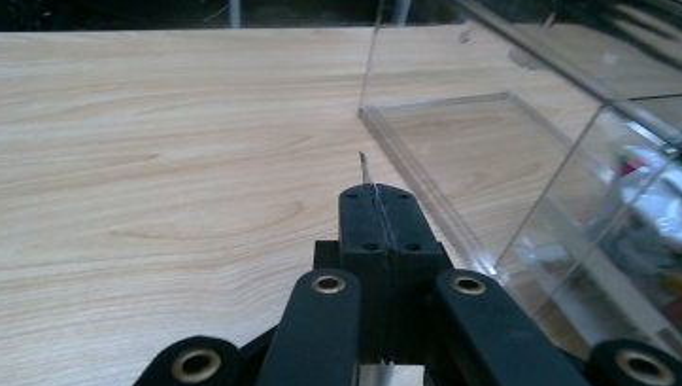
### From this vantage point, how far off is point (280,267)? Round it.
8 in

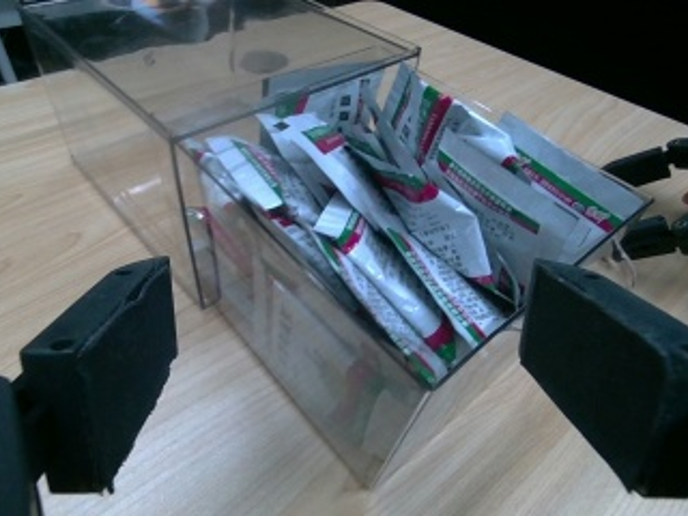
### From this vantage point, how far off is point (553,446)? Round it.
9 in

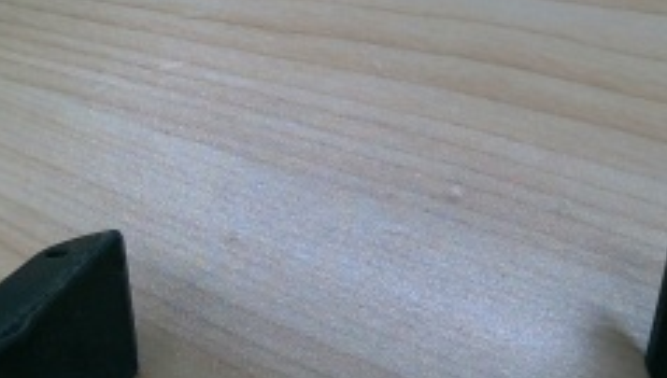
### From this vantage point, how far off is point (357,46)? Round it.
5 in

